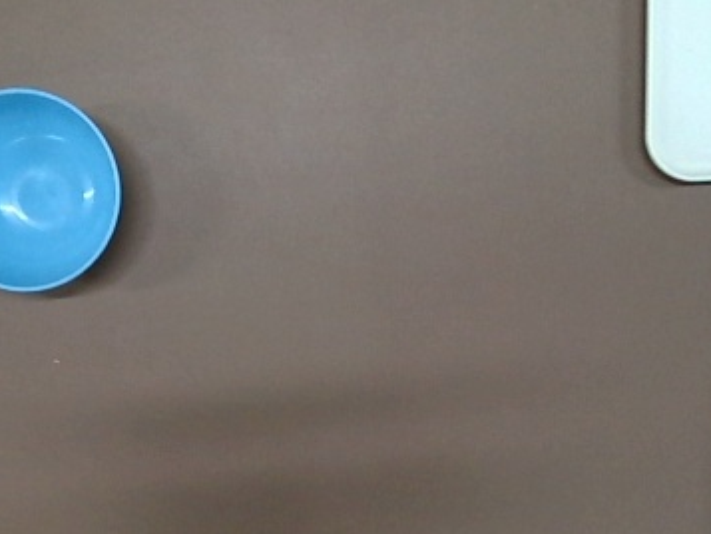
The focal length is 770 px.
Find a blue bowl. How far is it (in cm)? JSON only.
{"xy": [22, 186], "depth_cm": 55.3}
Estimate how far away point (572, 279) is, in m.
0.556
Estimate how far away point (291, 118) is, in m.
0.552
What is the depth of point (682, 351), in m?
0.559
